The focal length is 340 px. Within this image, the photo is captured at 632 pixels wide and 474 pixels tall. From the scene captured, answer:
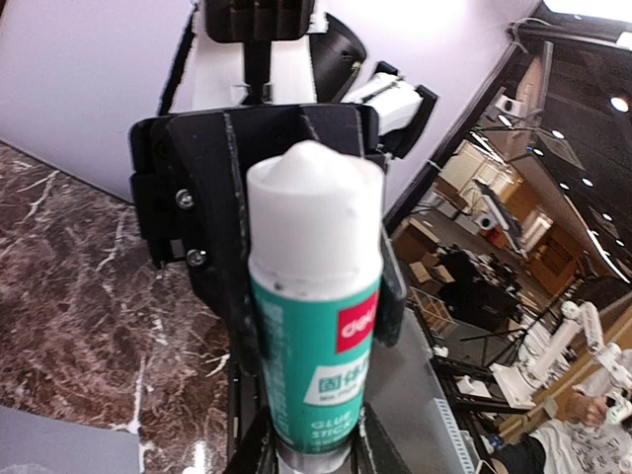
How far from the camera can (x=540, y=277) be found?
430.4 centimetres

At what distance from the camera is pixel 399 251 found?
3.65 m

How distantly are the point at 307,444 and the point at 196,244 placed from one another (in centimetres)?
7.6

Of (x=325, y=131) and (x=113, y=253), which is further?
(x=113, y=253)

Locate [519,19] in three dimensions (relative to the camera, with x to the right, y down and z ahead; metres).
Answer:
(0.462, -0.477, 0.529)

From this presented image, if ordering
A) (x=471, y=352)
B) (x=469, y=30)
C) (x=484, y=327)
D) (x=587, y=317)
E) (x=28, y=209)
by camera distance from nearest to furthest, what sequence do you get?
(x=28, y=209)
(x=469, y=30)
(x=587, y=317)
(x=471, y=352)
(x=484, y=327)

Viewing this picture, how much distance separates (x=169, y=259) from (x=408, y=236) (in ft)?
11.94

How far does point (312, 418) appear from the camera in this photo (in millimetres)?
64

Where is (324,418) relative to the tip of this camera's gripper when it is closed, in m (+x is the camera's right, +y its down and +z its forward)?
(0.001, -0.016, -0.028)

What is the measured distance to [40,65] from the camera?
0.48 meters

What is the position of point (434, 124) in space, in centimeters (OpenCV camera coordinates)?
(26.8, -24.0, 65.8)

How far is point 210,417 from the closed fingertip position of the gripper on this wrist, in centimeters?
33.8

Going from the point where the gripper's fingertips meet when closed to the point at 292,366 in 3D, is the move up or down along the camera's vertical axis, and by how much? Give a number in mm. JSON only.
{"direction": "up", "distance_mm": 31}

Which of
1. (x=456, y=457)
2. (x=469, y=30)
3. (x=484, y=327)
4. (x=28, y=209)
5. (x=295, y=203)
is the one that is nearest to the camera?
(x=295, y=203)

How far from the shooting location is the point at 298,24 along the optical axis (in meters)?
0.10

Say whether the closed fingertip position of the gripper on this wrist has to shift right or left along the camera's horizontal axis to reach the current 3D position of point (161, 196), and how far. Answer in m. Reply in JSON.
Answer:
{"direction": "left", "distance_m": 0.060}

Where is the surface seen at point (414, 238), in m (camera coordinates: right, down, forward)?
(1.159, -0.001, 3.569)

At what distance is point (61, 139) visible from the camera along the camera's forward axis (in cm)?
56.6

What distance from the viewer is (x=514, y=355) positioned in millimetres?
2836

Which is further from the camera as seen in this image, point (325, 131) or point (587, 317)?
point (587, 317)

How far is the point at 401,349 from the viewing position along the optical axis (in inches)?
28.64

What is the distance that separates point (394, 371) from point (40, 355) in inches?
24.11

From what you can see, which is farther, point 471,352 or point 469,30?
point 471,352

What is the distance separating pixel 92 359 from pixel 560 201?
587.2 cm

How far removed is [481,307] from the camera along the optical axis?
10.833 ft

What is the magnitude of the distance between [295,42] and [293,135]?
0.139 ft

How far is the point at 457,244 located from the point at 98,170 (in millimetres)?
3931
